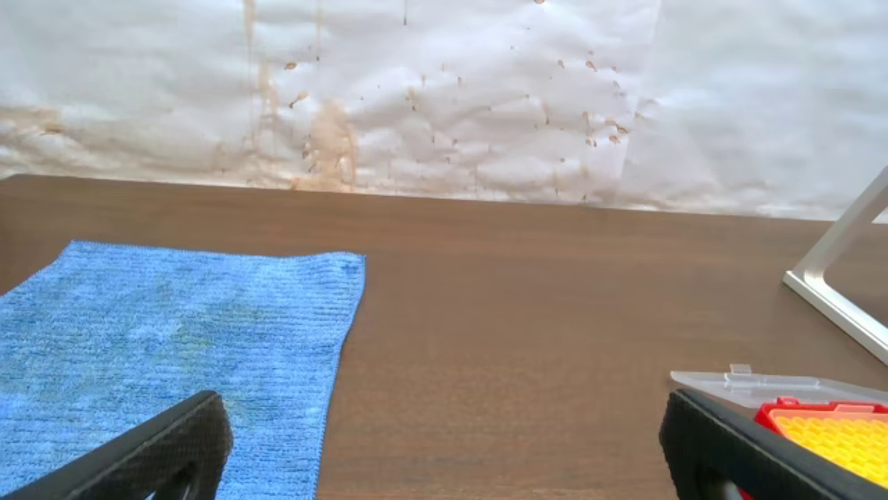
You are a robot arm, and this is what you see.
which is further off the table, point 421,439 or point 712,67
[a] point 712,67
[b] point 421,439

a

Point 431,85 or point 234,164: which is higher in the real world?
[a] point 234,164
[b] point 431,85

b

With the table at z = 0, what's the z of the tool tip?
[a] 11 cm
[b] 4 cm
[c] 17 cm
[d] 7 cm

c

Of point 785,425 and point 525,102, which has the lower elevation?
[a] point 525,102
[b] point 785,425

b

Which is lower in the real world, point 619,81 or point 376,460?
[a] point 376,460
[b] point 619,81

a

